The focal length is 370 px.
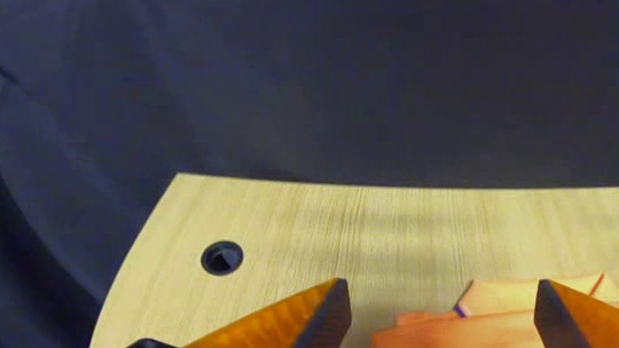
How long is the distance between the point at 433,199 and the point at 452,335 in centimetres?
22.5

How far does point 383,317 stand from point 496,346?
0.122 m

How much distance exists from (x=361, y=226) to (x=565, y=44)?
343mm

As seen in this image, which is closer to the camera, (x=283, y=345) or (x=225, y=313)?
(x=283, y=345)

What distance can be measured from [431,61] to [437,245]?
0.248m

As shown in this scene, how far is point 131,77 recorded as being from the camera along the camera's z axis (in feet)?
1.358

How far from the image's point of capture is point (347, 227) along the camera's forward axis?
0.471m

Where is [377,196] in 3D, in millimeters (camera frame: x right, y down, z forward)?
(94, 36, 504)

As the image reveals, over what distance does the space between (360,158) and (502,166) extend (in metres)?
0.179

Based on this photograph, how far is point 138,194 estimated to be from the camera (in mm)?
606

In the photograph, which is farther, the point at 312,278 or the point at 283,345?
the point at 312,278

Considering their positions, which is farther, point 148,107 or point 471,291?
point 148,107

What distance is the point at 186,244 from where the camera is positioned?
49.6 cm

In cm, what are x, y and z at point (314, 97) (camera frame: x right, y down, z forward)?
(0.3, -8.9, 37.7)

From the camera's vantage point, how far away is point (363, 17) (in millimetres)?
293

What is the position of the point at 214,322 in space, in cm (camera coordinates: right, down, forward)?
(-12.4, 19.1, 38.8)

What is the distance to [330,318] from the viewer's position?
0.131 m

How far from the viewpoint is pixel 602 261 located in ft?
1.070

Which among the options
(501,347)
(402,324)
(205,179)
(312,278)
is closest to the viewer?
(501,347)

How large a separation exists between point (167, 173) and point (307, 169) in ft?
0.802

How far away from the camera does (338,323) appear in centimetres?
14.0

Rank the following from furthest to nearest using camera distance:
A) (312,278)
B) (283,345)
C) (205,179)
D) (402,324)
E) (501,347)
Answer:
(205,179) → (312,278) → (402,324) → (501,347) → (283,345)

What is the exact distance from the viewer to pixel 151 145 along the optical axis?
0.507m
